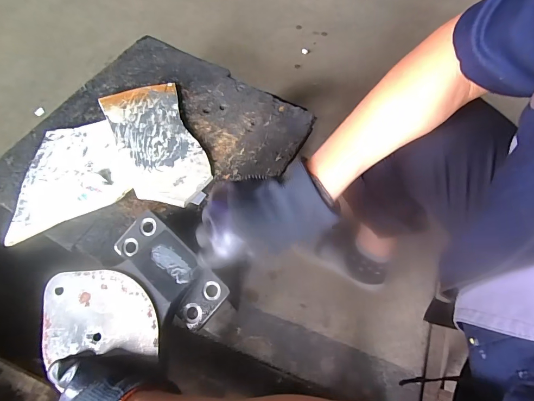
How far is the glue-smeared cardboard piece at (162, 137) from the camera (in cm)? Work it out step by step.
Endpoints: (136, 88), (184, 207)
Actual size ≈ 18.6 cm
Size in pixels = √((184 - 136)² + (207 - 88)²) = 128 px
Focal length ≈ 330 px
Distance from the camera = focal length · actual size / size in pixels = 330 · 18.6 / 128 = 48.0 cm
